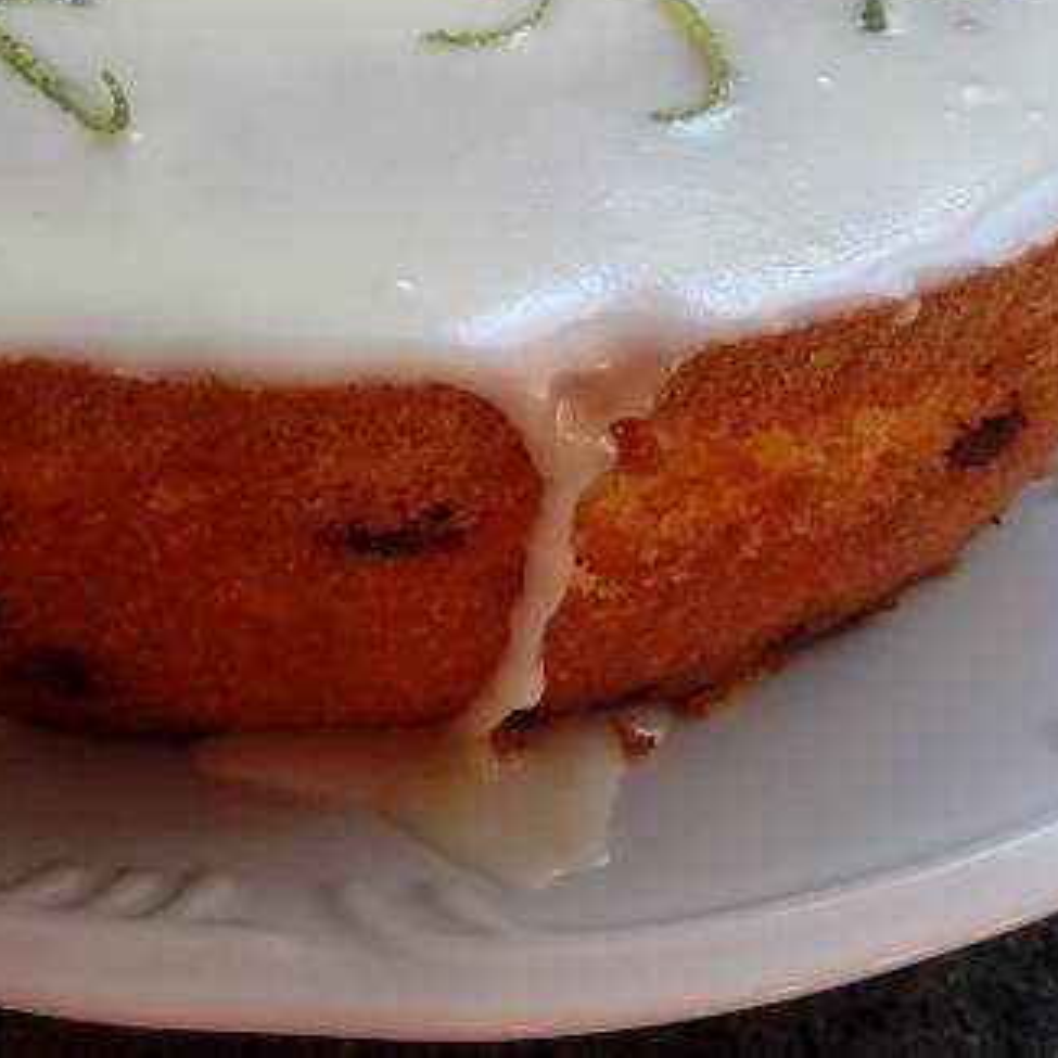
> Report the longest visible dimension of the chocolate chip at (402, 535).
[A] 8.4 centimeters
[B] 2.6 centimeters
[C] 4.7 centimeters
[D] 1.5 centimeters
[D]
